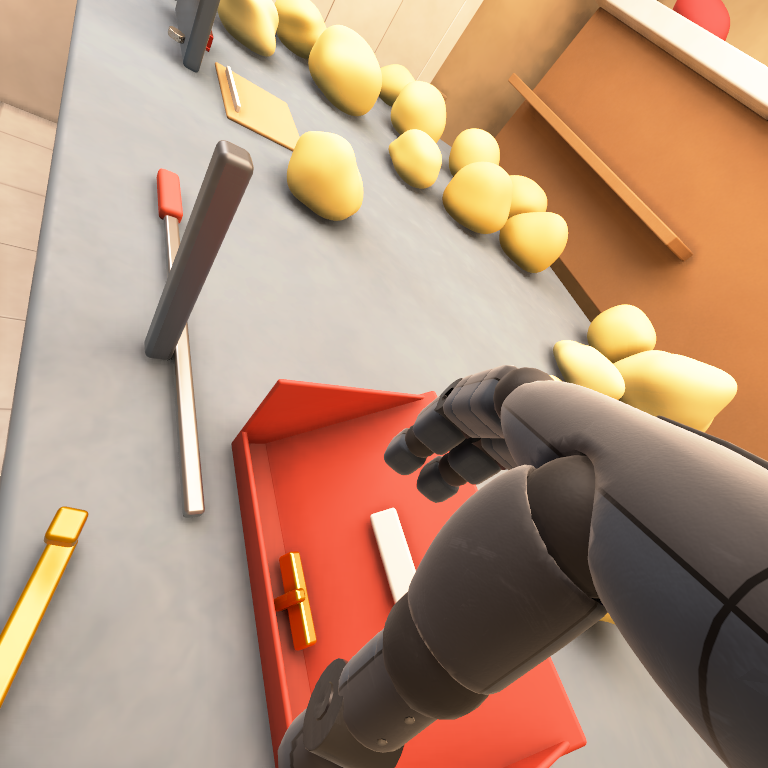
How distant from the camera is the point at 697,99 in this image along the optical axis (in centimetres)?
157.0

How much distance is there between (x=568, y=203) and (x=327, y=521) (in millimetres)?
2046

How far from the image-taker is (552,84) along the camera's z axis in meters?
2.054

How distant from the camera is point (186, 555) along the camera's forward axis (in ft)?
1.048

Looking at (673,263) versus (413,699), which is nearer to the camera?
(413,699)

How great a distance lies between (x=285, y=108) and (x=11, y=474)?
3.209 ft

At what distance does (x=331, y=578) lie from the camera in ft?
1.140

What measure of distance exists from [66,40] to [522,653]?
2306 mm

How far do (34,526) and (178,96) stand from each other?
2.472 ft

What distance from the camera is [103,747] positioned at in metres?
0.238

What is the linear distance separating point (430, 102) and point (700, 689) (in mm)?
1682

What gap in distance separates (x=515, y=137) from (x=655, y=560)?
261.0 centimetres

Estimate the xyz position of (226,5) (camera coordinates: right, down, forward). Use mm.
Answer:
(-379, -910, 993)

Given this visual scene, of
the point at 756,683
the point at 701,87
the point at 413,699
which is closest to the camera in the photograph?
the point at 756,683

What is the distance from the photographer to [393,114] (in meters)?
1.433

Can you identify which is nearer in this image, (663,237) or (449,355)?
(449,355)

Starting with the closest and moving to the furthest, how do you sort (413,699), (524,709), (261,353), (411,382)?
(413,699) → (524,709) → (261,353) → (411,382)

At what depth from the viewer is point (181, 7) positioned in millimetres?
860

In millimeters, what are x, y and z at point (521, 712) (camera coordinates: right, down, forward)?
(101, 240, 302)

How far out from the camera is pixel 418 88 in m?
1.382

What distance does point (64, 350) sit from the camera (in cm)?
35.5

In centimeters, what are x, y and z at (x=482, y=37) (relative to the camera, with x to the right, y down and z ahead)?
(47.4, -166.8, 198.7)

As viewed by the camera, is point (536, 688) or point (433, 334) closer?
point (536, 688)
